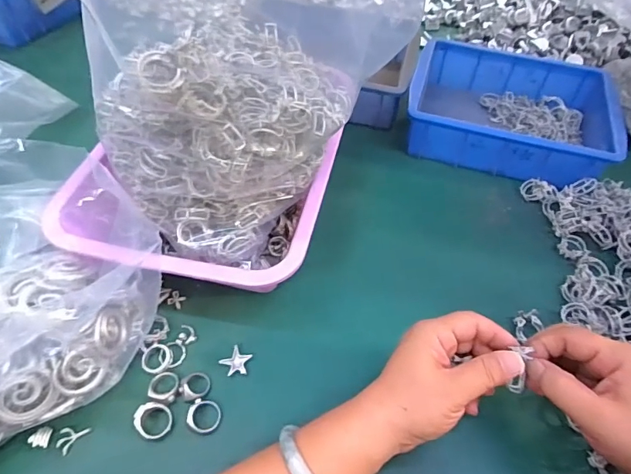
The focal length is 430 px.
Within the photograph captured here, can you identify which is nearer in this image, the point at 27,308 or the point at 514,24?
the point at 27,308

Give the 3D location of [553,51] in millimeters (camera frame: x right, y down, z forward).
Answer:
(356, -277, 599)

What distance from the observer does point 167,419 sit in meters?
0.359

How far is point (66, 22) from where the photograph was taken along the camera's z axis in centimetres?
69.3

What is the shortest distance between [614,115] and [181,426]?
0.540 metres

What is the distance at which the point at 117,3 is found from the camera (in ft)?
2.330

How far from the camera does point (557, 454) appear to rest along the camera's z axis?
345mm

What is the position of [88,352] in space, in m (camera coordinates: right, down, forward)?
(-0.173, 0.088, 0.355)

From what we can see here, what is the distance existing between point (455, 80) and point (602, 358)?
42.9 cm

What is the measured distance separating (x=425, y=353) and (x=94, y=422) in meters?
0.260

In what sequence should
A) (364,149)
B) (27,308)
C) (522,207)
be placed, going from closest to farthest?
1. (27,308)
2. (522,207)
3. (364,149)

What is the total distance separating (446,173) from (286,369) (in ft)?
0.960

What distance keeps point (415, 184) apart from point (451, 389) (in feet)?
0.928

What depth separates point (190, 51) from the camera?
0.810 ft

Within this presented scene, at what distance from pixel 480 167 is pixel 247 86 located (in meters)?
0.317

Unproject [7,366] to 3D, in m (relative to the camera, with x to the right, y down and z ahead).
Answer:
(-0.220, 0.091, 0.337)

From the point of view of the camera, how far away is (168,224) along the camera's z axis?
15.47 inches

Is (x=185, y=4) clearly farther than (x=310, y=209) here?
Yes

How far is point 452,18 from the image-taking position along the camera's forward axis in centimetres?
68.8

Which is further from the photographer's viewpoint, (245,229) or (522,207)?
(522,207)

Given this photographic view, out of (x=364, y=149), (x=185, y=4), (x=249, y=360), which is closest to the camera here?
(x=249, y=360)

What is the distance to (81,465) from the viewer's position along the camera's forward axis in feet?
1.130

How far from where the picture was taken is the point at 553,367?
293 mm
